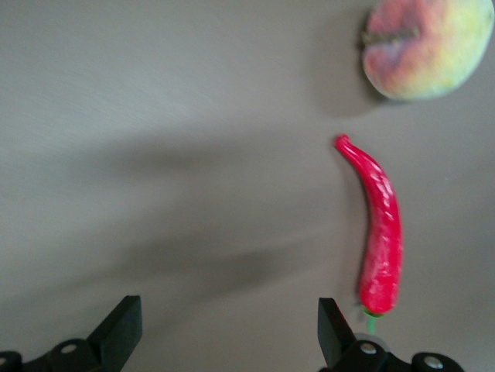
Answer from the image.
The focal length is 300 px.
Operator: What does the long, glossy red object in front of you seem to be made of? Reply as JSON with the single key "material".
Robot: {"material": "plastic"}
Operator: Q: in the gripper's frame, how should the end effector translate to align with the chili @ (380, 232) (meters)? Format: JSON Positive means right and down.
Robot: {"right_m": 0.121, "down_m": -0.018}
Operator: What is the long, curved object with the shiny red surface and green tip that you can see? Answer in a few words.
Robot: A red chili pepper
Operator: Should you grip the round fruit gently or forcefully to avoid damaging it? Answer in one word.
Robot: Gently
